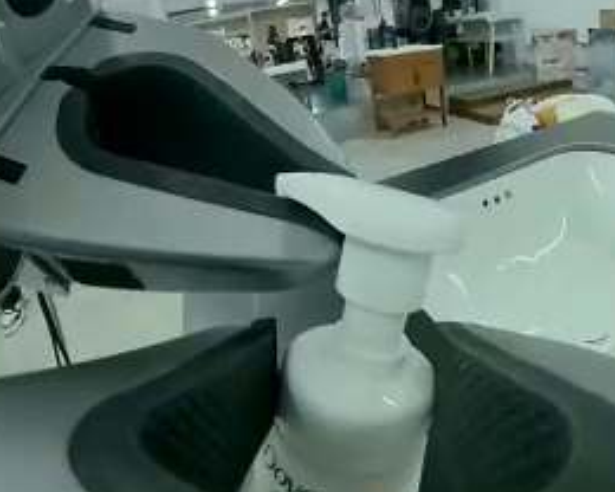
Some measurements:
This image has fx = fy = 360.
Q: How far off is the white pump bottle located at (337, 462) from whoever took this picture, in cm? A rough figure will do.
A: Somewhere near 10 centimeters.
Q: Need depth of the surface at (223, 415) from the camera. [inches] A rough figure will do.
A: 3 inches, roughly.
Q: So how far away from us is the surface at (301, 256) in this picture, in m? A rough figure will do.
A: Around 0.09 meters.
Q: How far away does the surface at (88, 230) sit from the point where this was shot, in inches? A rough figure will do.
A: That's 3 inches.
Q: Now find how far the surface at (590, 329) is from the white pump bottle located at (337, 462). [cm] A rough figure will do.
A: Straight line: 45 centimeters.
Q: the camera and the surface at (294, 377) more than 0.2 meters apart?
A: No
